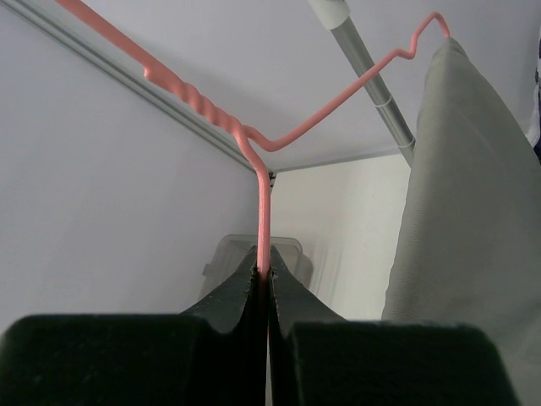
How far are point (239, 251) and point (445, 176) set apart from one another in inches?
29.38

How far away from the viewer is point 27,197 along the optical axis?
647 millimetres

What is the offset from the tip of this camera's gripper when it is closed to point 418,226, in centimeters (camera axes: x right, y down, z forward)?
(9.2, -0.8, 4.7)

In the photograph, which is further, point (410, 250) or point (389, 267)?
point (389, 267)

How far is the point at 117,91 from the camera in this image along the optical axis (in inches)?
30.40

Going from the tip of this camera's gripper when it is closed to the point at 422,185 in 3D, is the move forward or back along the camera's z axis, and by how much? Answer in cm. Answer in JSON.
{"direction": "forward", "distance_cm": 5.7}

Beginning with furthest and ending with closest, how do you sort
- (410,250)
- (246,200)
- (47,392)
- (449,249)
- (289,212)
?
(246,200) > (289,212) > (449,249) > (410,250) > (47,392)

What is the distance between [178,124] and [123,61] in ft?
0.649

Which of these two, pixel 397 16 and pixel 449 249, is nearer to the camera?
pixel 449 249

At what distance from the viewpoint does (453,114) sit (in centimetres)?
23.0

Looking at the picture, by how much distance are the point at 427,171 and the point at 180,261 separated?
0.750 metres

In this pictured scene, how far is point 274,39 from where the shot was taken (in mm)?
573

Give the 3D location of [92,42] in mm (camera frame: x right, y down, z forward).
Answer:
(-384, -353, 708)

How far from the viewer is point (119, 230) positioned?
2.499 ft

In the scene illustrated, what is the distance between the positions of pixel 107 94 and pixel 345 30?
2.121ft

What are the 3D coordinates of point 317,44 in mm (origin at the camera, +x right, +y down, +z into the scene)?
(80, -274, 559)

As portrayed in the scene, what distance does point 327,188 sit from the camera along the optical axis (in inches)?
33.56

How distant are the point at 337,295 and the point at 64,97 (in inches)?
28.18

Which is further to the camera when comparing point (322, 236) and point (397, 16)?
point (322, 236)

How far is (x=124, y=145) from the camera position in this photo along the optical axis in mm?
780

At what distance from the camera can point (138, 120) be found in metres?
0.804

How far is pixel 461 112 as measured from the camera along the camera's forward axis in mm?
235

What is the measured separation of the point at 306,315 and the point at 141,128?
0.829 metres

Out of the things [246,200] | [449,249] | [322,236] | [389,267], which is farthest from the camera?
[246,200]

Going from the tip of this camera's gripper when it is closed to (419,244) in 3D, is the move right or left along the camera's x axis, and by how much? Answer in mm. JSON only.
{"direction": "right", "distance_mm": 91}

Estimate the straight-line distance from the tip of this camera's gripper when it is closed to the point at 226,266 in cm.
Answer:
77.9

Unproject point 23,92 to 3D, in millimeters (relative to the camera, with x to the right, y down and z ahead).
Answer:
(-490, -225, 649)
